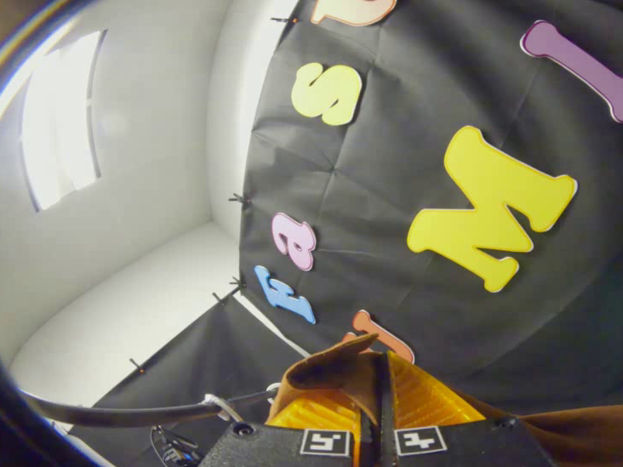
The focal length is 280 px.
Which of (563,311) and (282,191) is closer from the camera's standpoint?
(563,311)

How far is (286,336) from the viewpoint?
1170 millimetres

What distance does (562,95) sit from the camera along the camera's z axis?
27.7 centimetres

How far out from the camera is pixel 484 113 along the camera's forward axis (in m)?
0.407

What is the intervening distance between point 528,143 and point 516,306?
1.409 feet

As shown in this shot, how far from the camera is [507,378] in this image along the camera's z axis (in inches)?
21.69

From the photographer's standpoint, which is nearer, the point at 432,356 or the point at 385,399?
the point at 385,399

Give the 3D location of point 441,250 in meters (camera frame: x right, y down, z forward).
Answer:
(0.299, 0.044, 0.584)

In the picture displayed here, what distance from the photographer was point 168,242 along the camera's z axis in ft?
6.505

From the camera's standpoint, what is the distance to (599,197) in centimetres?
29.4

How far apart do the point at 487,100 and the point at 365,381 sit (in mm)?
561

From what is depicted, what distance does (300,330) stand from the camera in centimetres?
108.6

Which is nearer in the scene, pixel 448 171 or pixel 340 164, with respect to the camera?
pixel 448 171

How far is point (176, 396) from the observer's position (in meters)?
0.880

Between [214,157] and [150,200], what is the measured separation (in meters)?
0.575

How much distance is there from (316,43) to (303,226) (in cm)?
63.2

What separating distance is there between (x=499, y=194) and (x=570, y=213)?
163 millimetres

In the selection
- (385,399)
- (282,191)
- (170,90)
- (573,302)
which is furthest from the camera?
(170,90)

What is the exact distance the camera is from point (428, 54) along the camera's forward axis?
425 millimetres

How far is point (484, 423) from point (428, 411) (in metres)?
0.024

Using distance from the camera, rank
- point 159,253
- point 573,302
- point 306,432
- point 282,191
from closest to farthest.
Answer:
point 306,432
point 573,302
point 282,191
point 159,253

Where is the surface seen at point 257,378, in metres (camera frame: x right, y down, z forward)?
(-0.261, 0.674, 0.988)

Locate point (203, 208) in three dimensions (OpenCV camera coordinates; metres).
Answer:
(-0.894, -0.230, 2.130)
